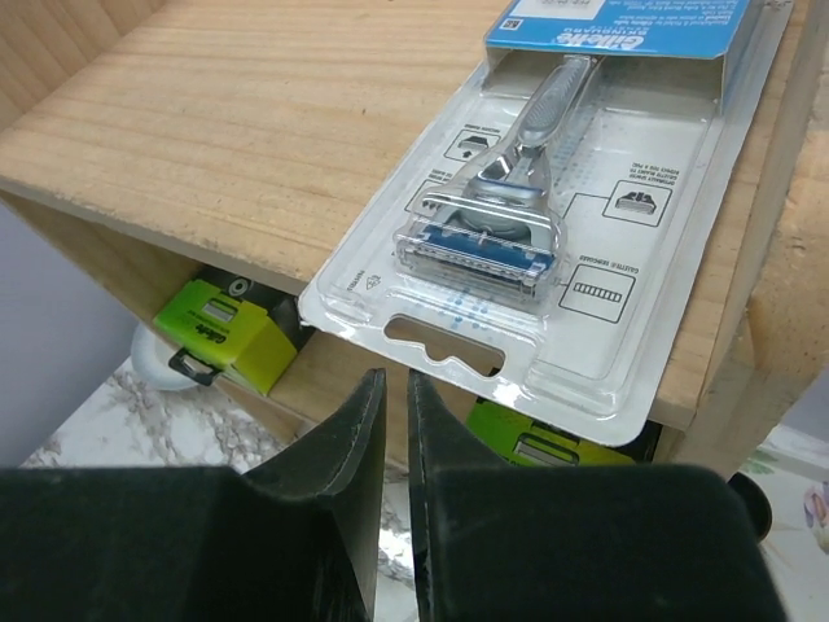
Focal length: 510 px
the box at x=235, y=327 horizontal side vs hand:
left
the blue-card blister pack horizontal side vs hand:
right
